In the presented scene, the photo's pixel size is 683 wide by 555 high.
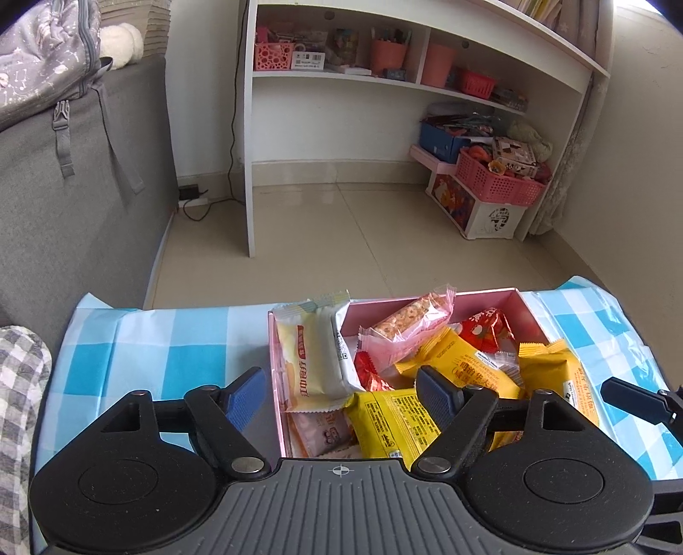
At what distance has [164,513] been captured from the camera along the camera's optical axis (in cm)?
3.9

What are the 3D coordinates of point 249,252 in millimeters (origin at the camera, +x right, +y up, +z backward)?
(-248, 115, -825)

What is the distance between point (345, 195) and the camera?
112.0cm

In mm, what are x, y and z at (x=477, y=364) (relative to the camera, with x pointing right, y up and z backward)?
(105, -54, -229)

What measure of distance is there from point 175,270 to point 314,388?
0.696m

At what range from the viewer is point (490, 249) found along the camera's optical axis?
1.017 meters

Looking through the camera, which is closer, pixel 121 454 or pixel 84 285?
pixel 121 454

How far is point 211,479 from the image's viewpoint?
0.173ft

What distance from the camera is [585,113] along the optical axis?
671mm

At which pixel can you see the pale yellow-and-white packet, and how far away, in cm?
[314,354], 22.5 cm

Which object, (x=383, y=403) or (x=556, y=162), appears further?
(x=556, y=162)

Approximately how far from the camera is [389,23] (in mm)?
707

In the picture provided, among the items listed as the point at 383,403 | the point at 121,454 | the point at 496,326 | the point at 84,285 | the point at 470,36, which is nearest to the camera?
the point at 121,454

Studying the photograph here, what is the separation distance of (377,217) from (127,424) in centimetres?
104.0

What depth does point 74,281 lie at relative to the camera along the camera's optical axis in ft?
1.051

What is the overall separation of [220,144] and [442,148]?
75.2 cm

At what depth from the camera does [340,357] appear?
214mm

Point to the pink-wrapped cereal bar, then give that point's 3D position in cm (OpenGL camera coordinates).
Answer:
(406, 327), at (5.0, -2.5, -24.5)

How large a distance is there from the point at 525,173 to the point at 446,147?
290 mm

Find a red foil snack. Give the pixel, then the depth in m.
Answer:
(487, 329), 0.271 m
